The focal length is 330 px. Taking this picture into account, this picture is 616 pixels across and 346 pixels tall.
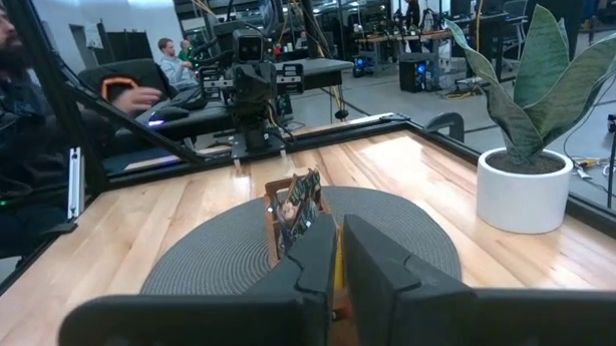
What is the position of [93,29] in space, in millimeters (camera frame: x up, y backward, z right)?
(2204, -4956, -3290)

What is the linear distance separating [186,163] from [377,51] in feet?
18.52

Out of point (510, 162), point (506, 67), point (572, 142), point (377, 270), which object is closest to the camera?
point (377, 270)

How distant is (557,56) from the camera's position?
12.13 inches

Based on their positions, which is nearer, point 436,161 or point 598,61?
point 598,61

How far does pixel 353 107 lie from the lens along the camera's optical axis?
15.665ft

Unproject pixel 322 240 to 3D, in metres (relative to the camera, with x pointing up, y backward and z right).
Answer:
(-0.017, -0.083, 0.004)

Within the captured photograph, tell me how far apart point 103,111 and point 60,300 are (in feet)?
1.32

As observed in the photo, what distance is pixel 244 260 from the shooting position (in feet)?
1.34

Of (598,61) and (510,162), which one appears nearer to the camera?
(598,61)

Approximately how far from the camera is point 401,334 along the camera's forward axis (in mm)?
62

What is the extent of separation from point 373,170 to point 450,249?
0.844ft

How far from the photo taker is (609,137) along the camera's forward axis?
253.0cm

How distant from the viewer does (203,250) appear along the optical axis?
1.459ft

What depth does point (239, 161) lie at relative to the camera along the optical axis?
73.0 centimetres

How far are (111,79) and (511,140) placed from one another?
7.733ft

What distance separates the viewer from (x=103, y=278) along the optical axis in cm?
42.2

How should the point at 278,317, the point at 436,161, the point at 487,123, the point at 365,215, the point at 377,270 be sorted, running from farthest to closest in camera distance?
the point at 487,123 → the point at 436,161 → the point at 365,215 → the point at 377,270 → the point at 278,317

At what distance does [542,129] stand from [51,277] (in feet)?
2.08

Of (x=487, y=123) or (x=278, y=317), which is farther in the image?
(x=487, y=123)

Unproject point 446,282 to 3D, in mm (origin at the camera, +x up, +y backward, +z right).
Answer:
(-21, -62, 27)

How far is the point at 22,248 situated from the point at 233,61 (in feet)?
3.42

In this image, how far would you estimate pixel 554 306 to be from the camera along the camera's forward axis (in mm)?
35
